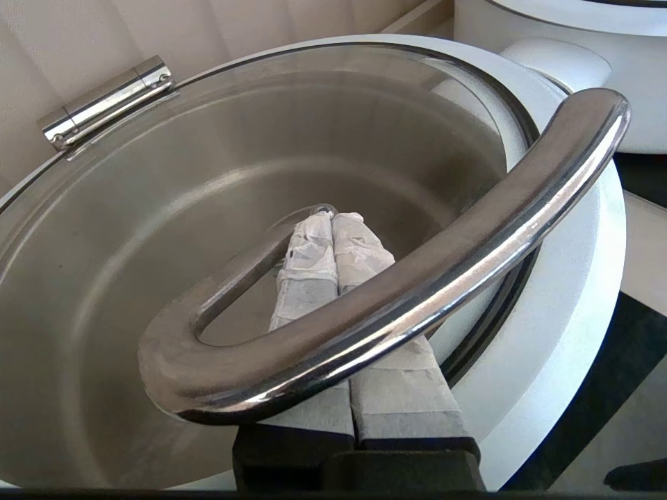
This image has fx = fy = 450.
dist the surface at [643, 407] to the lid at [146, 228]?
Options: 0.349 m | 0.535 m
0.349 m
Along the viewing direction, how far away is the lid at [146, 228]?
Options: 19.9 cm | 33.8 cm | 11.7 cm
33.8 cm
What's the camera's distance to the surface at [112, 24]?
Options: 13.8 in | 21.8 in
13.8 in
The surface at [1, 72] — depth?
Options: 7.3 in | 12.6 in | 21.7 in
12.6 in
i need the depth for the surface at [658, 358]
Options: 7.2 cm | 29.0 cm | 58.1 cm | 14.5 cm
29.0 cm
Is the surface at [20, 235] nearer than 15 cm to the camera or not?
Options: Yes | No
No
